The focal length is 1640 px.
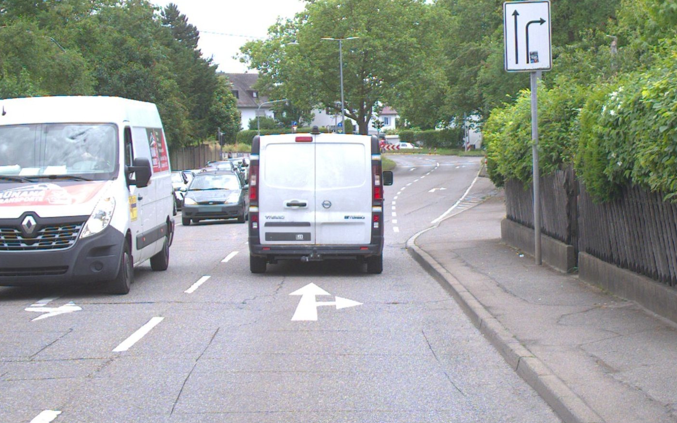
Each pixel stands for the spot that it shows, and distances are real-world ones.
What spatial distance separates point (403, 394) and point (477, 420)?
1.38 m

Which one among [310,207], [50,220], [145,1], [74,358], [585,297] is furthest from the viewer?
[145,1]

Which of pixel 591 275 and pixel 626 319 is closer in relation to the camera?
pixel 626 319

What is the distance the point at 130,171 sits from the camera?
65.4 feet

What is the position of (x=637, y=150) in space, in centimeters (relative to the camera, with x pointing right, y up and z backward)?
(265, 54, -1451)

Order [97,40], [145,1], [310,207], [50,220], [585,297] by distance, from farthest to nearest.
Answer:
[145,1], [97,40], [310,207], [50,220], [585,297]

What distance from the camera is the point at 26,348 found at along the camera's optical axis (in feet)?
43.8

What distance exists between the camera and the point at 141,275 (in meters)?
19.5

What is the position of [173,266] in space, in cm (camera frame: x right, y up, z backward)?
(-239, -80, -2389)

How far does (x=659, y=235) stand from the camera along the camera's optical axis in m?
14.7

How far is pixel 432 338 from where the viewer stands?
553 inches

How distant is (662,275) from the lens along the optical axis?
14601 millimetres

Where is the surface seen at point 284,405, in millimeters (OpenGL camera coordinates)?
(-334, -1189, -10201)

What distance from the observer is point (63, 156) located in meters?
21.1

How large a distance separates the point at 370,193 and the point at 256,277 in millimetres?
1845

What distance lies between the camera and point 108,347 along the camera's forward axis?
43.8ft

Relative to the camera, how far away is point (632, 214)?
16045 mm

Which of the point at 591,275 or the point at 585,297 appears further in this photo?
the point at 591,275

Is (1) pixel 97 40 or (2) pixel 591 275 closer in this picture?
(2) pixel 591 275

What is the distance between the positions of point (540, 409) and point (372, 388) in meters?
1.43

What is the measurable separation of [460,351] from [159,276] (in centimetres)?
924

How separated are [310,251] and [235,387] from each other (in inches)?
406

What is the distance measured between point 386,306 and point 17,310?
12.5 feet
